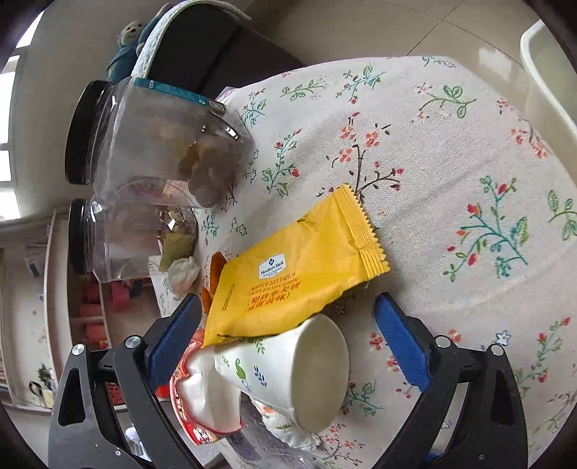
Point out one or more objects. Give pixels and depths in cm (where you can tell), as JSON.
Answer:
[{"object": "crumpled white tissue", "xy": [184, 272], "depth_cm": 23.0}, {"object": "white paper cup", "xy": [299, 372], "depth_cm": 7.8}, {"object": "crushed red noodle cup", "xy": [195, 393]}, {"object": "yellow snack wrapper", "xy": [292, 274], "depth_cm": 10.6}]

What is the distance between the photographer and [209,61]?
303 millimetres

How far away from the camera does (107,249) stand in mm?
188

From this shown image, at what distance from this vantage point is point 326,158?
0.393 feet

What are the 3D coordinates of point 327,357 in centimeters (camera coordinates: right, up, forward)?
(1.8, -5.6, 9.2)

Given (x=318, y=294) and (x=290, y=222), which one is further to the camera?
(x=290, y=222)

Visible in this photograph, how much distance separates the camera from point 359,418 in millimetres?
97

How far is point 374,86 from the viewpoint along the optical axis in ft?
0.317

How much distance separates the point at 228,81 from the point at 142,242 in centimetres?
36.0

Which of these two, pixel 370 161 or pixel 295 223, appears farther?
pixel 295 223

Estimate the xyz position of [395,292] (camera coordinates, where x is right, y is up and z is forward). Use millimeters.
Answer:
(49, -26, 92)

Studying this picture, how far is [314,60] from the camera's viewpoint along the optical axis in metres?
0.441

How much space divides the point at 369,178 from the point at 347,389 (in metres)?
0.119

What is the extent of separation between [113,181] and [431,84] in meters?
0.228

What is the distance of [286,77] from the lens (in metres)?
0.145

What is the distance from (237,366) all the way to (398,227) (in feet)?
0.340

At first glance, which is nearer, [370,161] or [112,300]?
[370,161]

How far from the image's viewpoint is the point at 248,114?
173 mm
